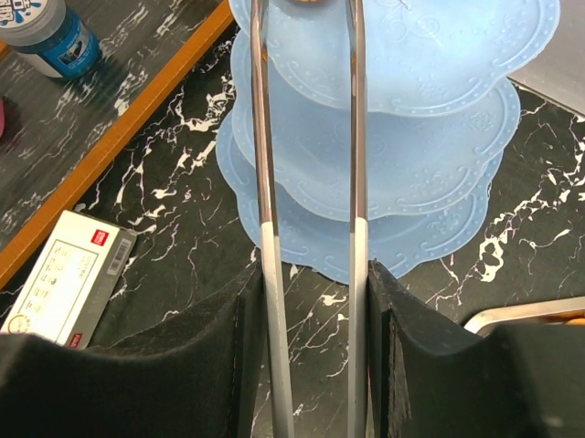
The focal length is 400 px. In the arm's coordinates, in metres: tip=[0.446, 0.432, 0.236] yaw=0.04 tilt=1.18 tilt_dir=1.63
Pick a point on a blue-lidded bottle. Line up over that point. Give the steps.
Blue-lidded bottle: pixel (38, 26)
Spot straight below the gripper: (332, 314)
Error right in the image ~ -0.245 m
Error up in the image ~ 0.231 m
Image right, in the arm's axes = (cos(yaw), sin(yaw)) = (cos(0.04), sin(0.04)) = (0.999, 0.040)
Image up, in the arm's axes = (-sin(yaw), cos(yaw)) = (-0.040, 0.999)
Move = error right * image right + error up * image up = -0.245 * (0.999, 0.040) + 0.231 * (-0.040, 0.999) = (-0.254, 0.221) m
Target = tip + move = (0.446, 0.432) + (-0.254, 0.221) = (0.192, 0.653) m
Distance to move = sqrt((-0.254)**2 + 0.221**2) = 0.337 m
Already lined up (within 0.02 m)? 0.337 >= 0.02, so no
